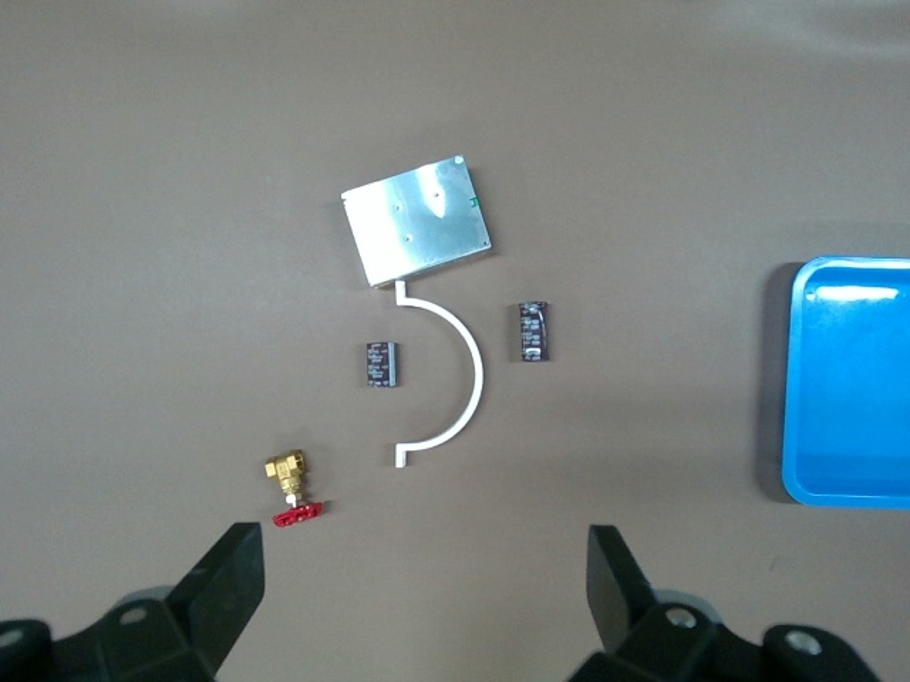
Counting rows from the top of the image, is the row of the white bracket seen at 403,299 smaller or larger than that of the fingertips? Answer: Smaller.
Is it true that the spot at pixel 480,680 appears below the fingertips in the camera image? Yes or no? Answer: Yes.
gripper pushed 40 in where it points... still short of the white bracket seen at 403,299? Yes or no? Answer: No.
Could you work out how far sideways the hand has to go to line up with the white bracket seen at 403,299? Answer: 4.9 cm left.
